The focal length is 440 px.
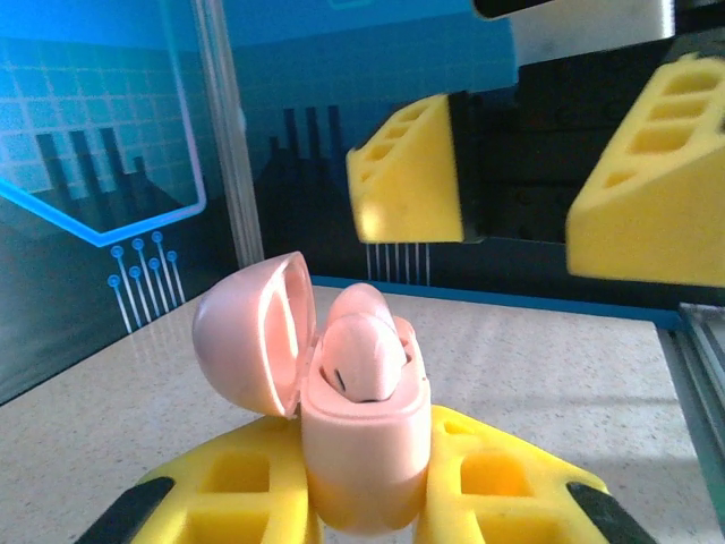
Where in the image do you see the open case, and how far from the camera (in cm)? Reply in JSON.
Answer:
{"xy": [363, 455], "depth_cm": 5.9}

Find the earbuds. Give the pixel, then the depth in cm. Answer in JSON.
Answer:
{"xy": [360, 353], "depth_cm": 6.5}

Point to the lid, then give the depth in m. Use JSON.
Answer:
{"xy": [255, 333], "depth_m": 0.061}

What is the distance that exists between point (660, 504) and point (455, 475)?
0.37 metres

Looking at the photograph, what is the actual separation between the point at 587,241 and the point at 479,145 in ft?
0.34

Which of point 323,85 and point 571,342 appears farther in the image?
point 323,85

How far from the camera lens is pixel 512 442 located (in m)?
0.07

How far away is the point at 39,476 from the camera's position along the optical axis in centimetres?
40.5

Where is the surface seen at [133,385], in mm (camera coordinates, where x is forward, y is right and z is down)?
(532, -279, 139)

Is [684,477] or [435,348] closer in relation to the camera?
[684,477]

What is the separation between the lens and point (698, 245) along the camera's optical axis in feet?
0.29

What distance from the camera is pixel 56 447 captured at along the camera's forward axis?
0.44 metres

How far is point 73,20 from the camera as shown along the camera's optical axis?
0.56 meters

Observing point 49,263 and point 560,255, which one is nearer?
point 49,263

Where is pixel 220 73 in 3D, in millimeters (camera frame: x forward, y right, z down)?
(756, -245, -342)

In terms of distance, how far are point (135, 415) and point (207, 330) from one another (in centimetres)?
49.7

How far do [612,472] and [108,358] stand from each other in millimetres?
605

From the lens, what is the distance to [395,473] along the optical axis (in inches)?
2.39

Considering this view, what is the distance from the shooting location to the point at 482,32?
1.952 feet

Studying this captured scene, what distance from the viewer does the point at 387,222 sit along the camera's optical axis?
0.14 m
